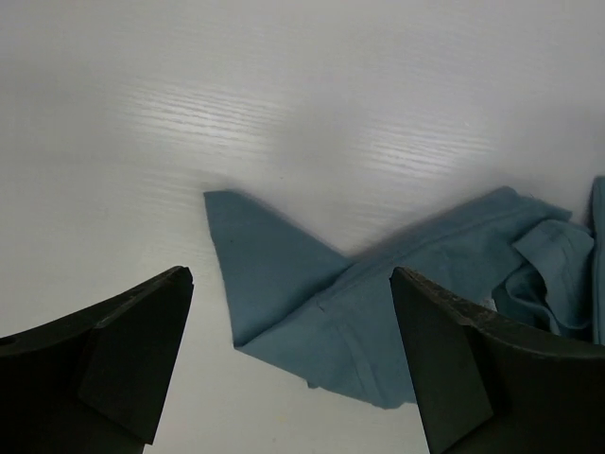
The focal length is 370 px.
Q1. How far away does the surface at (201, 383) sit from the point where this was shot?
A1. About 0.286 metres from the camera.

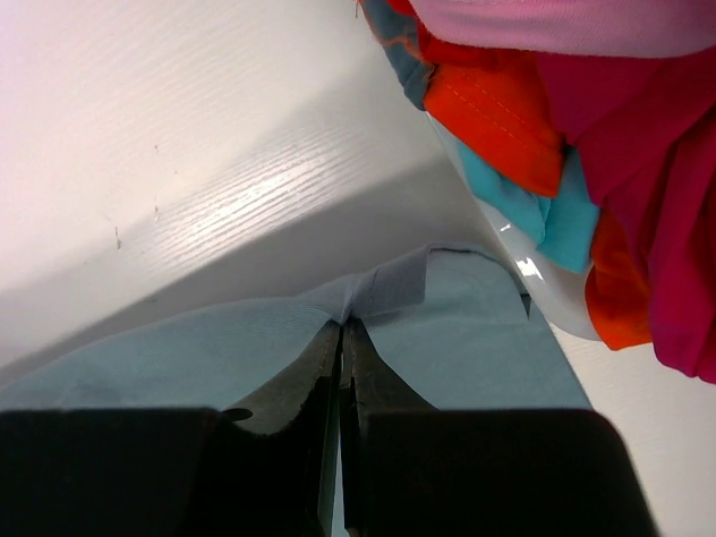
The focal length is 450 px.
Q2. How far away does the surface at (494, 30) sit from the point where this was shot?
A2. About 0.109 metres from the camera.

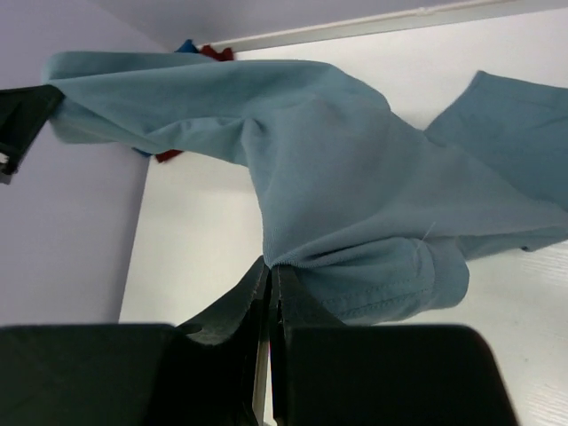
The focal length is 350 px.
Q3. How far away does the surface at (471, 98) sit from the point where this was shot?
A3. About 0.496 metres from the camera.

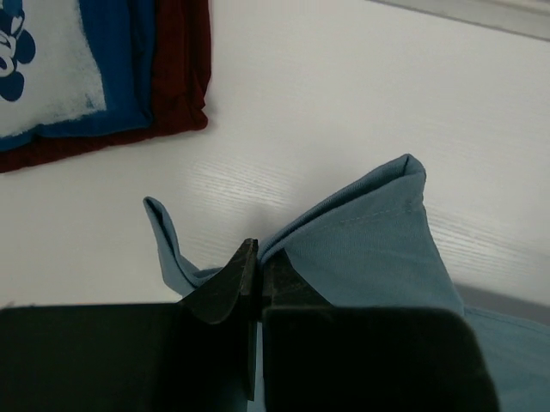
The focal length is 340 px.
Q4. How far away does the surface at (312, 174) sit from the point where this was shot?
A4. About 0.327 metres from the camera.

